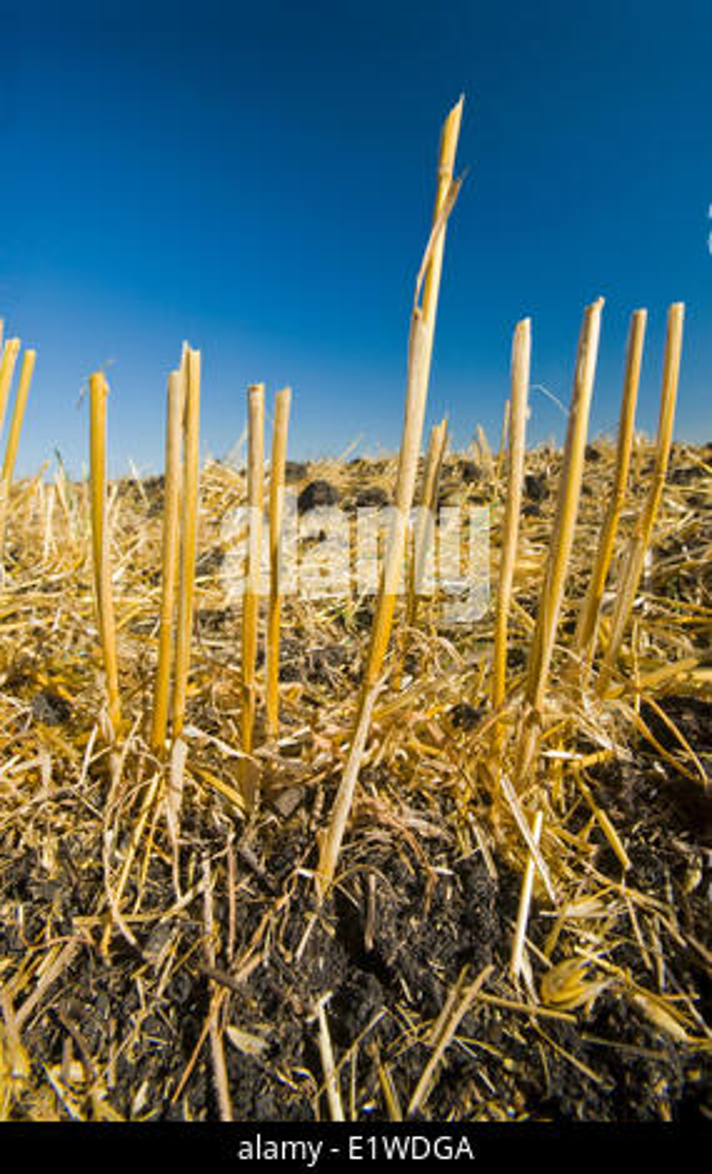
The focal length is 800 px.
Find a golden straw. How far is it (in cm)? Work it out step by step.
Location: (400, 488)
Endpoints: (318, 892), (460, 98)
Apparent size = sqrt((460 - 318)**2 + (892 - 98)**2) = 807 px
Actual size ~ 24.0 cm
Distance = focal length * actual size / apparent size = 800 * 24.0 / 807 = 23.8 cm
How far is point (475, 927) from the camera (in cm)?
28.7
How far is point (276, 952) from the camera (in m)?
0.284
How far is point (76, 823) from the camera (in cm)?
33.1
